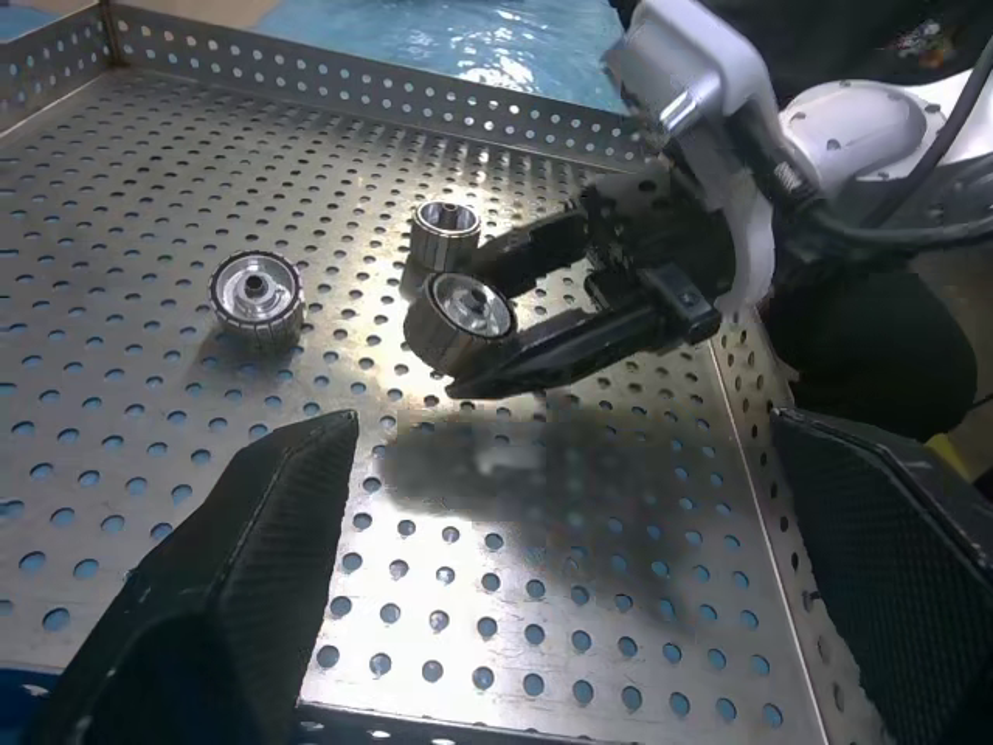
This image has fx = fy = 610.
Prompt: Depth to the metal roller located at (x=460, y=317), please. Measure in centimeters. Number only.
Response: 22.3

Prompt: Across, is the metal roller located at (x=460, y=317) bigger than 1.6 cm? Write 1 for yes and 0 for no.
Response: 1

